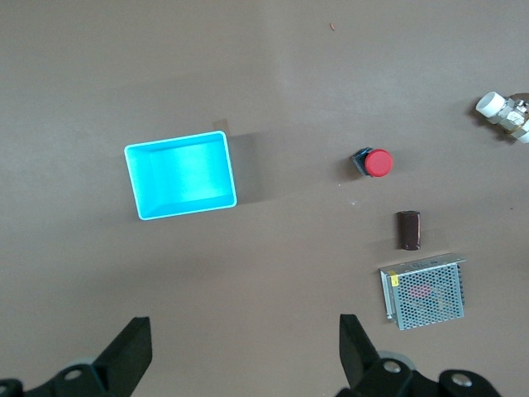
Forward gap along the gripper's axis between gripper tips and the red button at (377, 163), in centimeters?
28.7 centimeters
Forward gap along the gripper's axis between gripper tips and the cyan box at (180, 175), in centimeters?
36.4 centimeters
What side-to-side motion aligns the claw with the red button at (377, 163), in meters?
Right: 0.162 meters
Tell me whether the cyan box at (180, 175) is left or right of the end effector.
Left
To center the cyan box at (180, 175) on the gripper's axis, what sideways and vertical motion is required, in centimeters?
Left: 13.1 centimeters / up: 7.3 centimeters
